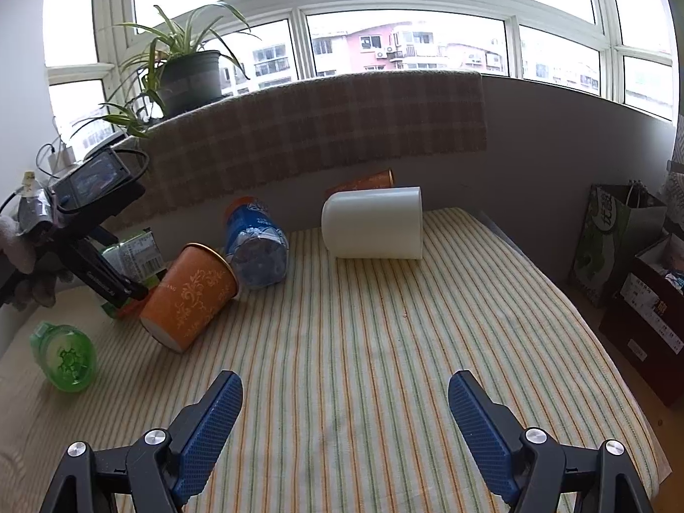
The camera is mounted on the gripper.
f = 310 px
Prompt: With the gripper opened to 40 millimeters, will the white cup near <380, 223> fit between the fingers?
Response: No.

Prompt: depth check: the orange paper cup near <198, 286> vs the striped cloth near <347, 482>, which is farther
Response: The orange paper cup.

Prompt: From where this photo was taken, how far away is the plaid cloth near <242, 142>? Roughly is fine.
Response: 35 centimeters.

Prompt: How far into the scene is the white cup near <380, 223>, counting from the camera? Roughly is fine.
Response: 28 centimeters.

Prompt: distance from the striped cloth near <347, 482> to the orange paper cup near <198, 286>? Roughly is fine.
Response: 19 centimeters.

